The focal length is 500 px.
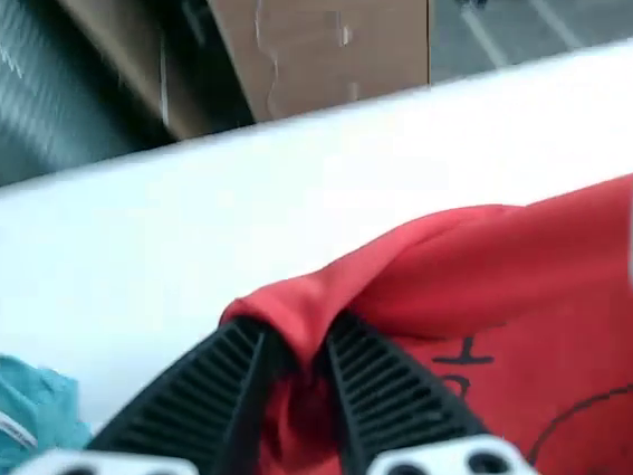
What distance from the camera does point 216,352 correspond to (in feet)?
0.340

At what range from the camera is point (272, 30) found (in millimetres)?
1486

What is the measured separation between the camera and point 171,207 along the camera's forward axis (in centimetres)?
47.1

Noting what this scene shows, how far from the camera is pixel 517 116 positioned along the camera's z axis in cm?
45.0

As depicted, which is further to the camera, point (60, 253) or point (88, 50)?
point (88, 50)

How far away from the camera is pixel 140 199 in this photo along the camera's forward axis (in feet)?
1.593

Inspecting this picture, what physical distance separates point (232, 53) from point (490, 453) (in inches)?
62.62

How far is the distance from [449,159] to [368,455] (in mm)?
388

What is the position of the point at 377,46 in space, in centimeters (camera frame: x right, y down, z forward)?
(19.4, -60.3, 157.9)

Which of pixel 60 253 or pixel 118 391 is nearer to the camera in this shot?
pixel 118 391

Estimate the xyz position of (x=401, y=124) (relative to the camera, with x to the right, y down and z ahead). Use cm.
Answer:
(8.0, -10.7, 47.4)

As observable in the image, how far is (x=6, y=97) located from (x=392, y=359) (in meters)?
1.184

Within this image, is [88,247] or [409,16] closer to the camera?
[88,247]

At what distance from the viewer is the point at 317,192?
447mm

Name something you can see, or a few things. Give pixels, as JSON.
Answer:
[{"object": "red shirt", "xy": [504, 282]}, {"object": "teal garment", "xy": [11, 412]}]

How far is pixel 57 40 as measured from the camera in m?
1.258

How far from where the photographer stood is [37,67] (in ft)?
3.798

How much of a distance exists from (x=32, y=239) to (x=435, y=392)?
1.604ft
